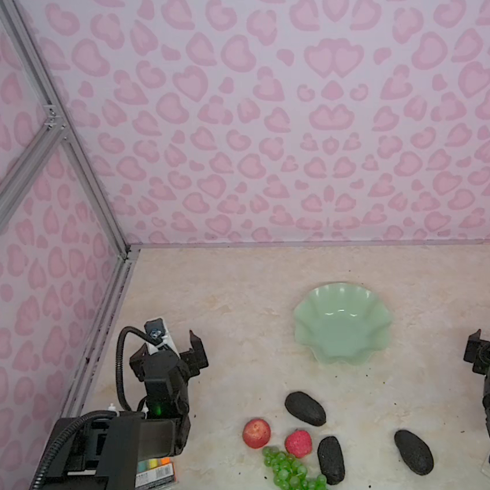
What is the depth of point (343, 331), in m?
1.040
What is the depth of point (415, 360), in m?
1.001
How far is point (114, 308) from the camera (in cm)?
112.6
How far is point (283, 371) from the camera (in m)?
0.983
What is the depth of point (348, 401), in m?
0.937
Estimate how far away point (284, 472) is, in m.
0.792
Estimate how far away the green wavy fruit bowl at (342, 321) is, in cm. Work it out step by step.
Actual size ≈ 22.9 cm
Edge pixels: (294, 321), (391, 321)
Apparent size = 391 - 294 = 97 px
Focal length ≈ 430 px
Distance = focal length · actual size / apparent size = 430 · 22.9 / 97 = 101.5 cm
